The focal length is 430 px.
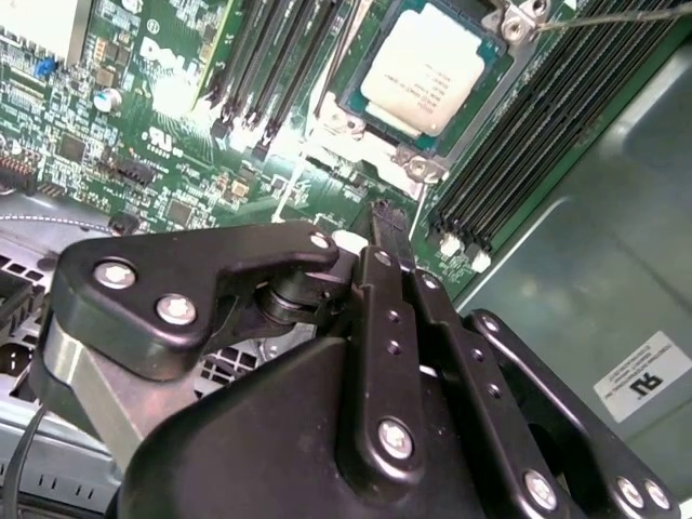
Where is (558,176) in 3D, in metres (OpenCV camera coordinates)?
(0.108, -0.041, 0.215)

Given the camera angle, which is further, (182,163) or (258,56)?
(182,163)

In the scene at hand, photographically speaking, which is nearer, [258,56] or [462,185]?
[258,56]

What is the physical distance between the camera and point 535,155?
0.208 m

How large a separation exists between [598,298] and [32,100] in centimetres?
26.5

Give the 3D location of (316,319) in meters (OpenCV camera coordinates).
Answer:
(-0.008, 0.017, 0.116)

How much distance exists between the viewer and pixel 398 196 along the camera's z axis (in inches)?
8.77

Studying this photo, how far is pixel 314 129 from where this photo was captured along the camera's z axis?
20.0cm

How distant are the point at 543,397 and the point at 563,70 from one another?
153 mm

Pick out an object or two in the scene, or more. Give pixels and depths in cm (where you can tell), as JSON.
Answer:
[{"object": "thin wire locking lever", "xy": [616, 16]}, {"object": "cpu", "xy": [424, 68], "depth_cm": 18.2}]

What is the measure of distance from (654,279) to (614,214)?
4.0 cm

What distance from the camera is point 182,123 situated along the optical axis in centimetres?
20.4

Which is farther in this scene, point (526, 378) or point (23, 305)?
point (23, 305)

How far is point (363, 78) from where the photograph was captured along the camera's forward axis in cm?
18.7

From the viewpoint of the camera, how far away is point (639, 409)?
0.441 feet

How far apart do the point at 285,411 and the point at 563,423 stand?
68 millimetres

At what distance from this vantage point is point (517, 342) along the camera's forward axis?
117mm

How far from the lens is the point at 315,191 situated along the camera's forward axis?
0.729ft
